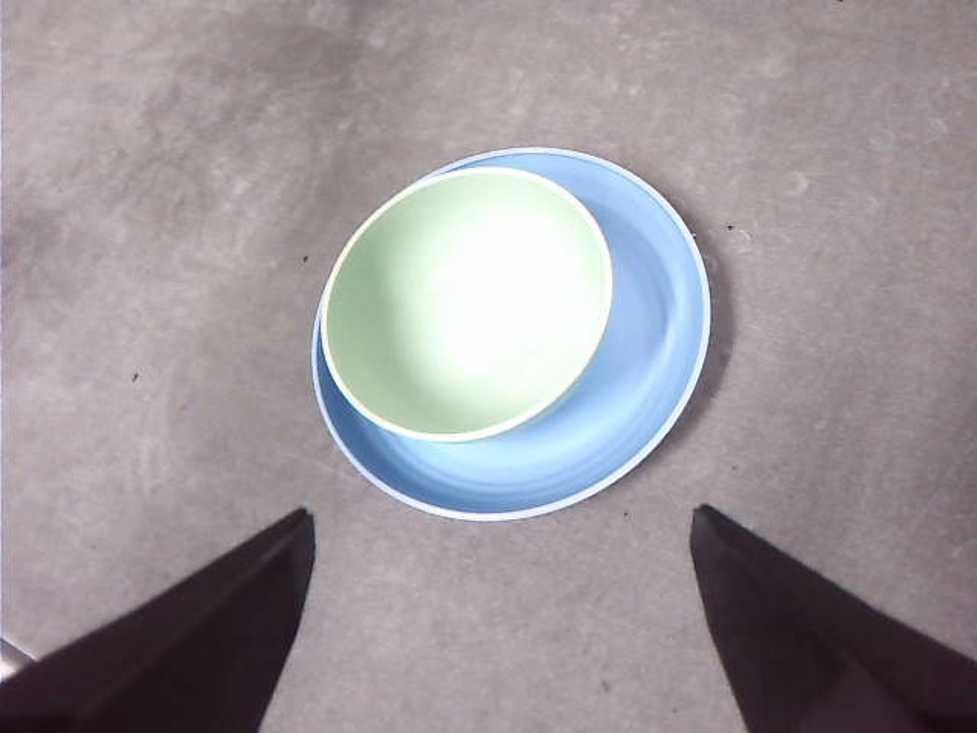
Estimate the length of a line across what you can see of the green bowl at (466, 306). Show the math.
True size ≈ 13.2 cm
Edges: (466, 170), (466, 439)
Apparent size = 439 − 170 = 269 px
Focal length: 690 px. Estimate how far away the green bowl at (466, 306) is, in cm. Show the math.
Distance = focal length × true size / apparent size = 690 × 13.2 / 269 = 33.9 cm
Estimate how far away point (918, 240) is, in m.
0.33
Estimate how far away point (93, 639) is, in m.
0.08
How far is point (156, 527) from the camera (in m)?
0.37
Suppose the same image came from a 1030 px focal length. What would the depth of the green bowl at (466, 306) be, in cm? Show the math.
Distance = focal length × true size / apparent size = 1030 × 13.2 / 269 = 50.5 cm
